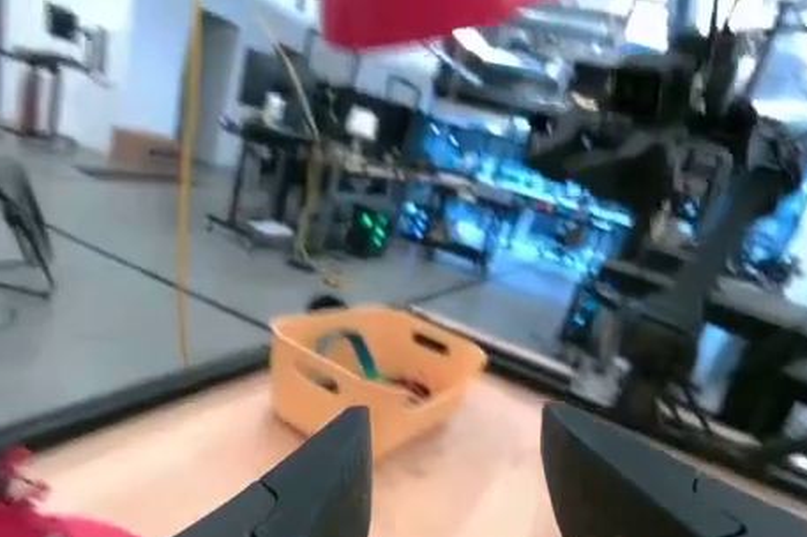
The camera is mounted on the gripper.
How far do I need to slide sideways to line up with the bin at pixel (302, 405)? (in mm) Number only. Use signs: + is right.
-91
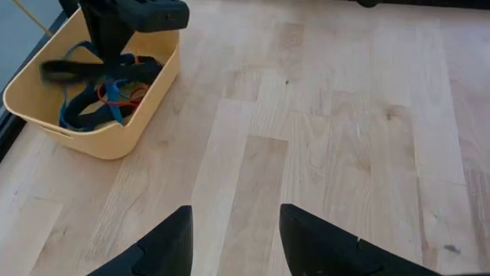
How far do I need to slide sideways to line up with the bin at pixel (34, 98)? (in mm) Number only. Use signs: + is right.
-210
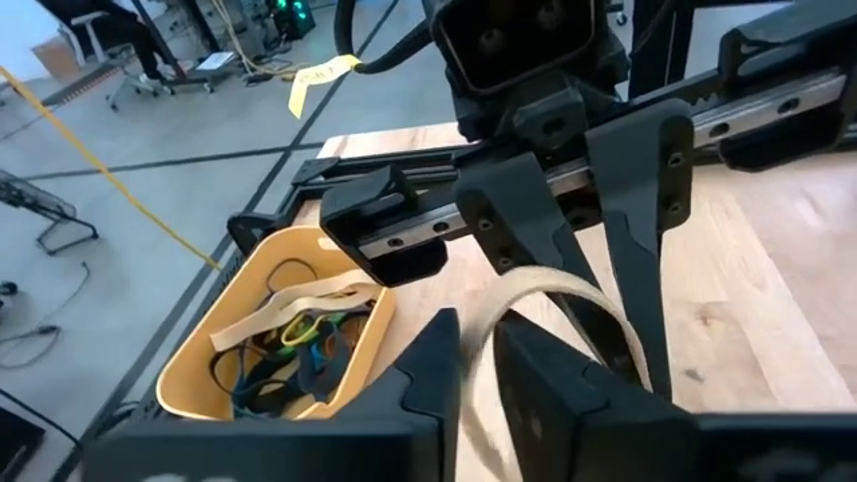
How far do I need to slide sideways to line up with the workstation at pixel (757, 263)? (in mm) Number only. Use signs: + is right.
280
